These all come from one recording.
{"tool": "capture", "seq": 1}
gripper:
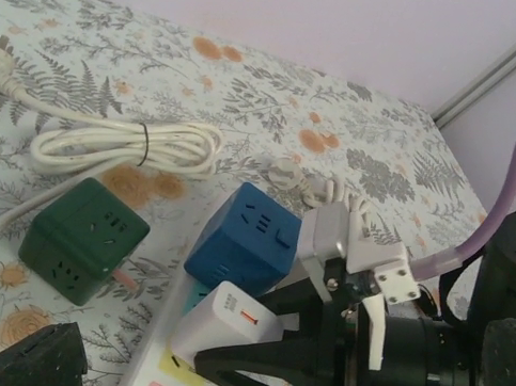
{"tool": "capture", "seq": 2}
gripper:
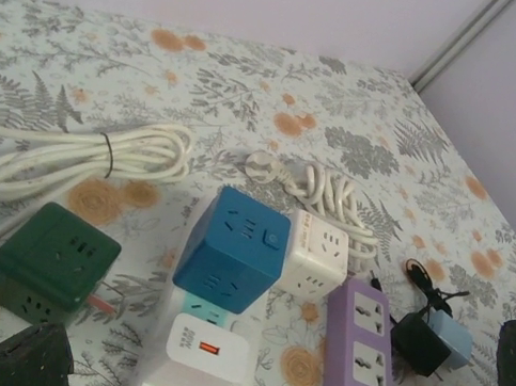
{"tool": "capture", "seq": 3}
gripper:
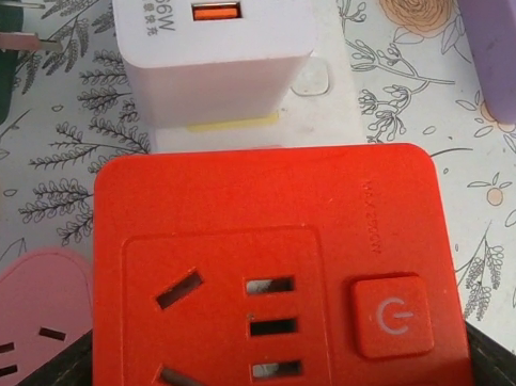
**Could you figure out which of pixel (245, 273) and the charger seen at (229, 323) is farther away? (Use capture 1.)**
pixel (245, 273)

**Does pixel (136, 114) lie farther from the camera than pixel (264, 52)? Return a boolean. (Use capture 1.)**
false

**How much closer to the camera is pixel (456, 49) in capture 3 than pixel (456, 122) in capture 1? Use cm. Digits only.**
68.6

